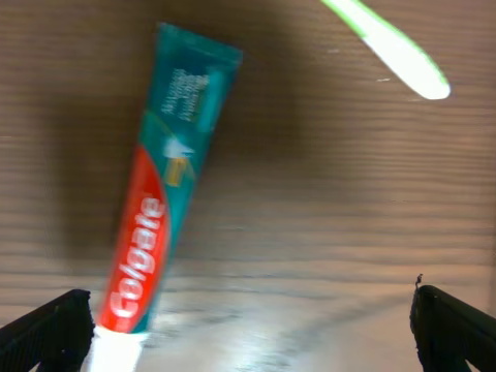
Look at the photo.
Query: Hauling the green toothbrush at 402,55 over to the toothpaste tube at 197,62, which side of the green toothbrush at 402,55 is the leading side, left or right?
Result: left
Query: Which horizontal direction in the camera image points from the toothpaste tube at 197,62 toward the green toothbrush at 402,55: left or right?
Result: right
